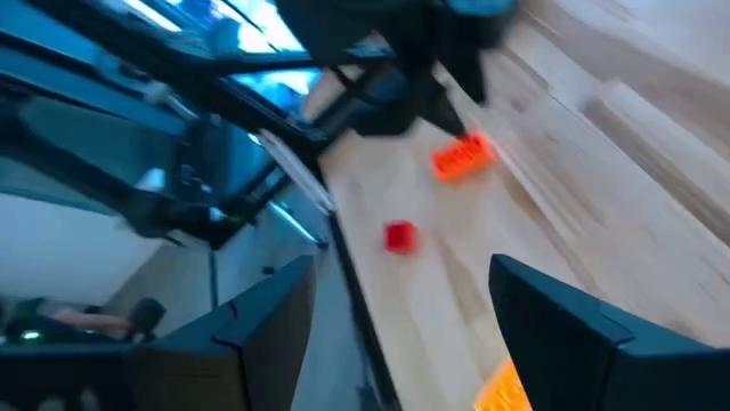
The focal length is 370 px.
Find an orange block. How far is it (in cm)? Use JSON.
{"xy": [464, 158], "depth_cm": 42.1}
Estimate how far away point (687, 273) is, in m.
0.281
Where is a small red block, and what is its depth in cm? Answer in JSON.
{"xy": [402, 232], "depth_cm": 43.5}
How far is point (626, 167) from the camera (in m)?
0.332
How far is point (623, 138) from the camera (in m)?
0.342
